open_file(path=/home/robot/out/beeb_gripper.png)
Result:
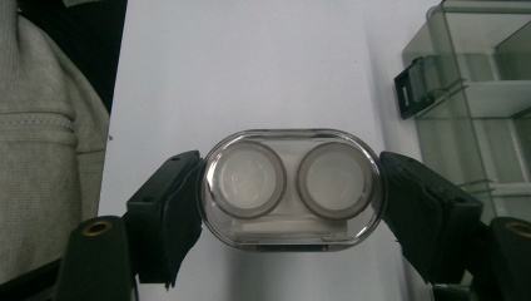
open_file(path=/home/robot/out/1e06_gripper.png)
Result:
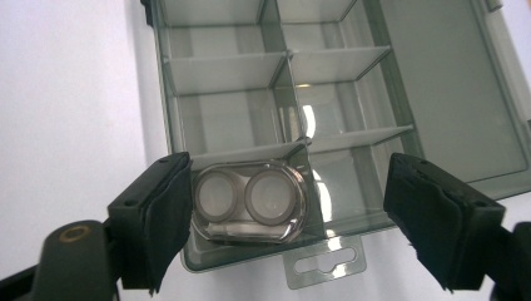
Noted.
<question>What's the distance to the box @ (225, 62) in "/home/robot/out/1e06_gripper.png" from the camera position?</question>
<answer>139 mm.</answer>
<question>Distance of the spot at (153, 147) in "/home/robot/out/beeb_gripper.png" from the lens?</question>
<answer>154 mm.</answer>
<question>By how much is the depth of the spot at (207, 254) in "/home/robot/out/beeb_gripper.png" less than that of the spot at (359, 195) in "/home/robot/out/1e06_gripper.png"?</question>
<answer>39 mm.</answer>
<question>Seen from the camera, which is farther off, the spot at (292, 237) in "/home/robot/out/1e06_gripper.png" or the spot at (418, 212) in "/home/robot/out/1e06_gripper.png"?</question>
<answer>The spot at (292, 237) in "/home/robot/out/1e06_gripper.png".</answer>
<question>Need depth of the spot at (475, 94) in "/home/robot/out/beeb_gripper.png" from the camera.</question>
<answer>137 mm.</answer>
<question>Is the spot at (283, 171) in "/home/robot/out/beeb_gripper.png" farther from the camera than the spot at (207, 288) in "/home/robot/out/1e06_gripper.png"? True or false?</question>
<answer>False.</answer>
